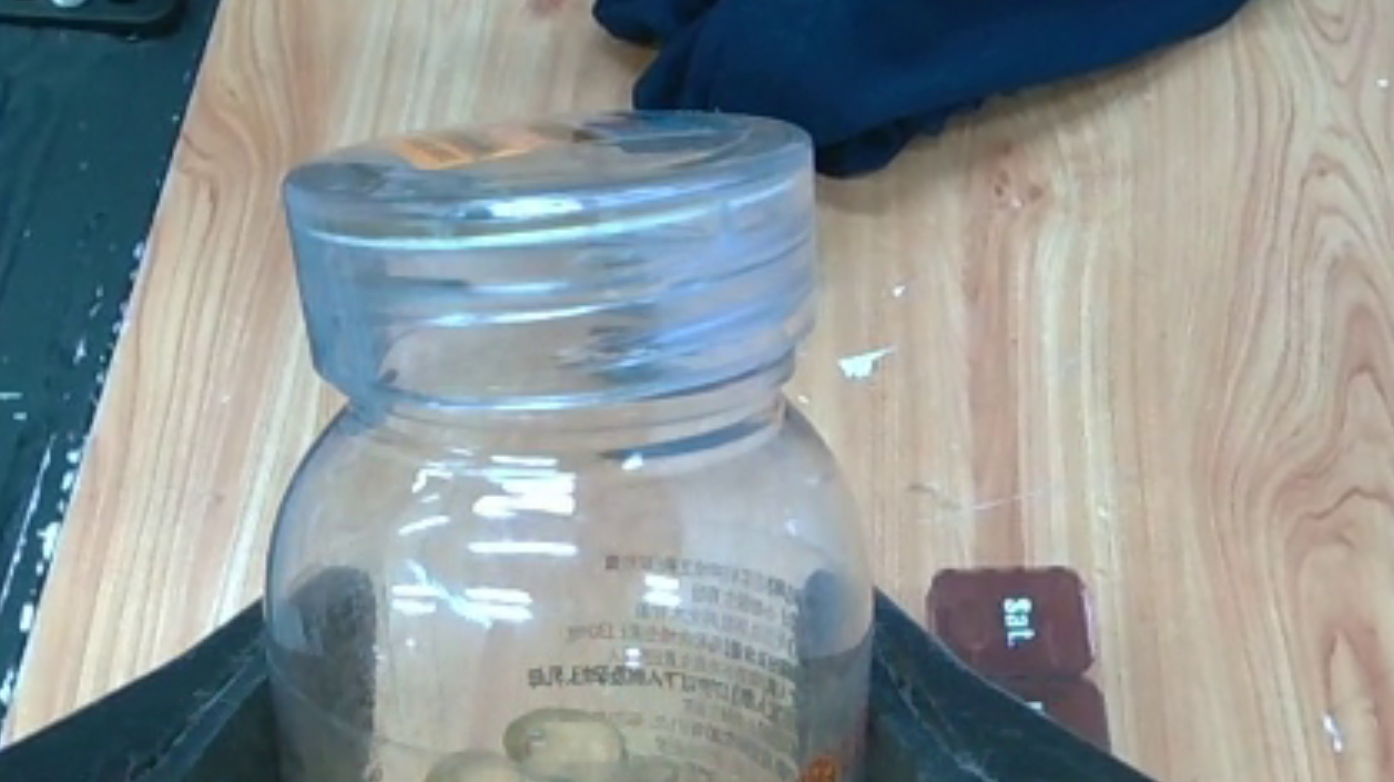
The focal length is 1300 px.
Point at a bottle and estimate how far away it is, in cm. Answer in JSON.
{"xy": [573, 593], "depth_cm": 8.7}
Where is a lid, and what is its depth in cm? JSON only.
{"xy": [603, 254], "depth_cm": 8.3}
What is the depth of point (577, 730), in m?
0.088
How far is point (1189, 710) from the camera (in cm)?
34.1
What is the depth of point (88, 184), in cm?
41.9
